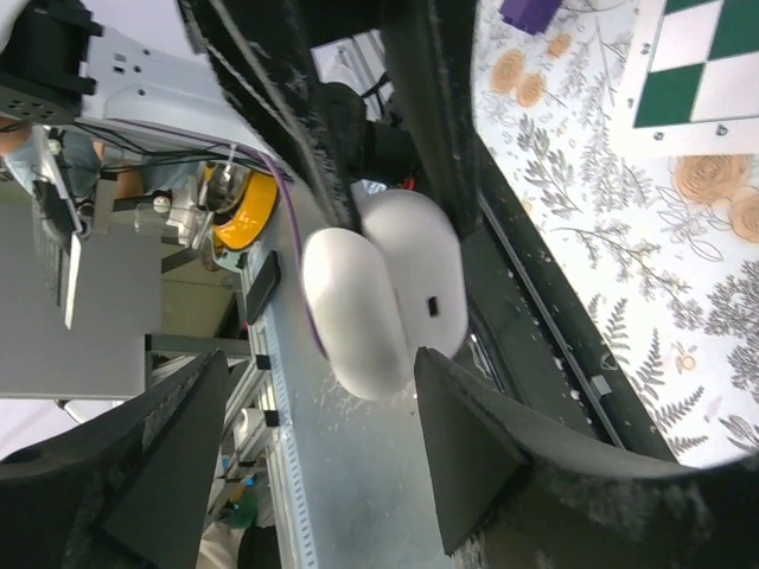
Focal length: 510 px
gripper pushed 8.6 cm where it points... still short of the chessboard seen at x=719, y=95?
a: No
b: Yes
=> b
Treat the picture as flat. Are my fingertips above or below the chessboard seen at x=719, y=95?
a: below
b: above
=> a
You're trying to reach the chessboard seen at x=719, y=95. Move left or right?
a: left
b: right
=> b
